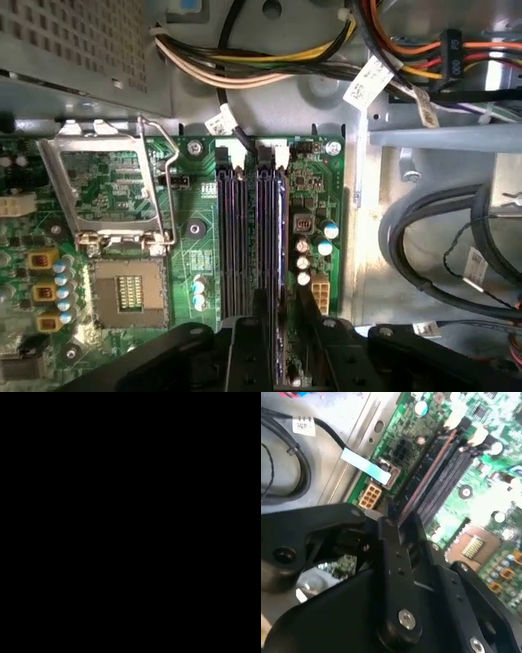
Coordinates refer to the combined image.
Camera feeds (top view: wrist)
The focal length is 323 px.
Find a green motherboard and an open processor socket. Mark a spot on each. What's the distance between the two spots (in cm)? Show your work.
Green motherboard: pixel (191, 236), depth ≈ 17.5 cm
Open processor socket: pixel (127, 289), depth ≈ 17.9 cm
Offset in the image plane ≈ 4.8 cm
Depth offset = 17.9 - 17.5 = 0.4 cm
Distance = sqrt(offset in the image plane^2 + depth offset^2) = sqrt(4.8^2 + 0.4^2) = 4.8 cm
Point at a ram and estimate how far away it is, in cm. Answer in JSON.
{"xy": [281, 245], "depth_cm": 16.3}
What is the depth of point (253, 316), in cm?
13.0
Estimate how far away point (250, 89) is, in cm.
17.0
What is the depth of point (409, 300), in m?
0.20
